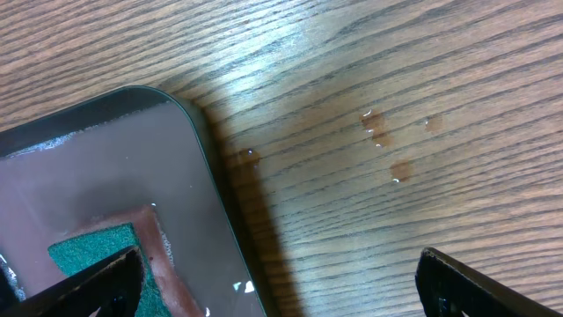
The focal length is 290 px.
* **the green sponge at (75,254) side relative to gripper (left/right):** left
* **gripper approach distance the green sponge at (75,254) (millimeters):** 57
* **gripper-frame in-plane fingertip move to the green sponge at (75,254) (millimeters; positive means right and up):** -122, -52
